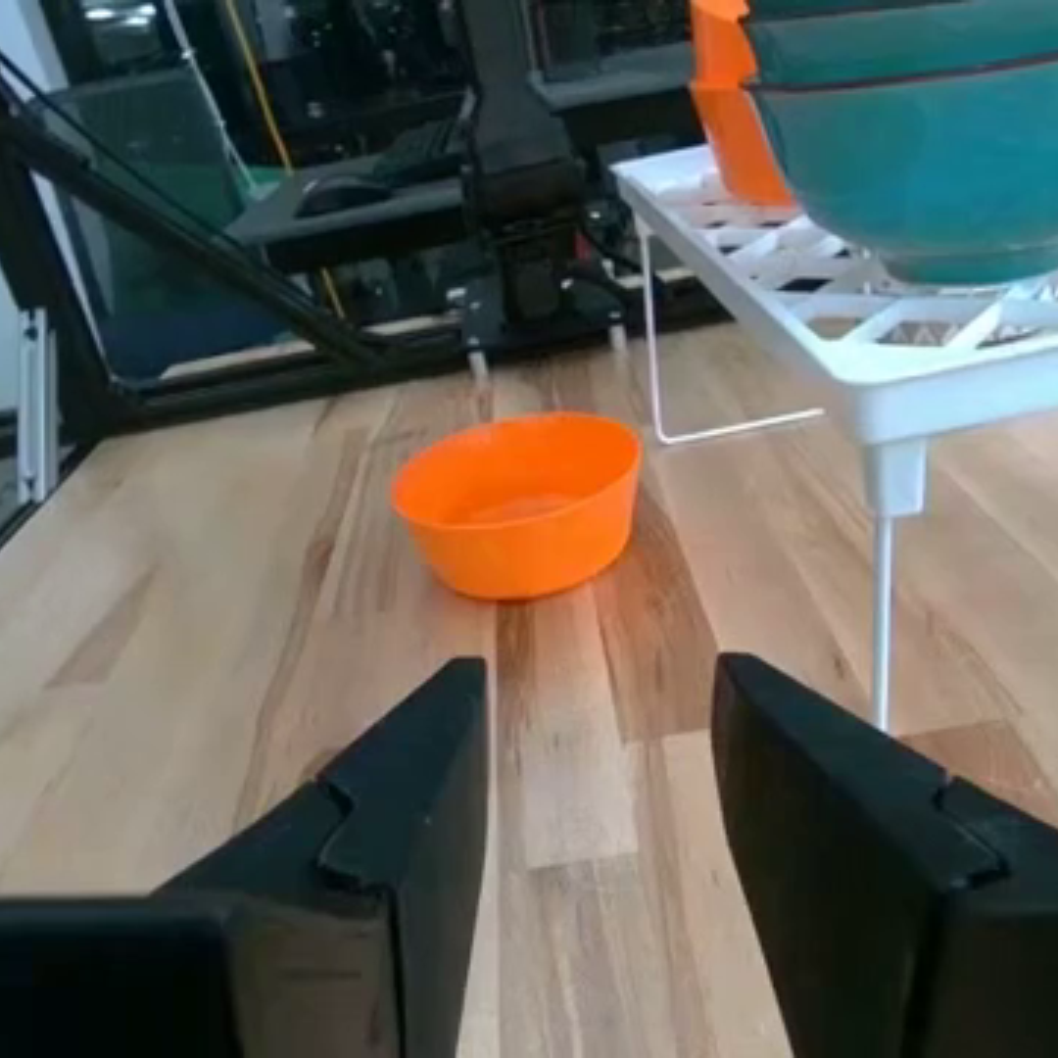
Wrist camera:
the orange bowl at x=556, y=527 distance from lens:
40.5 centimetres.
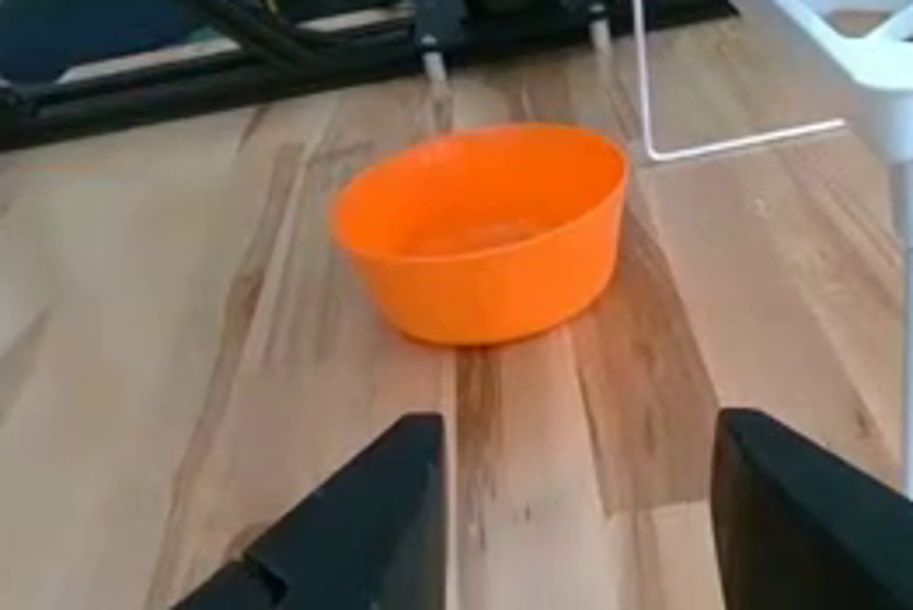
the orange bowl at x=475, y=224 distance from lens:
50.5 centimetres.
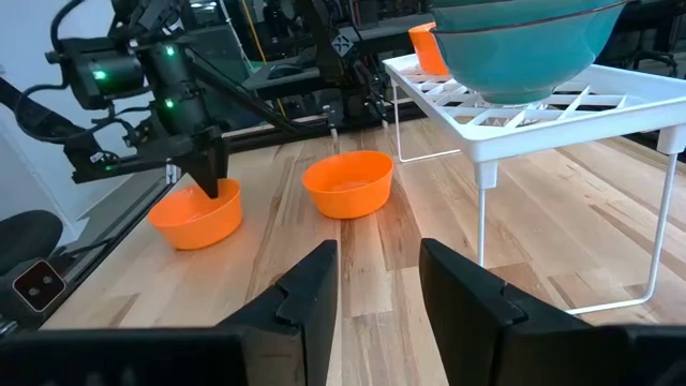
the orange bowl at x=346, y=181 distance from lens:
50.6 centimetres.
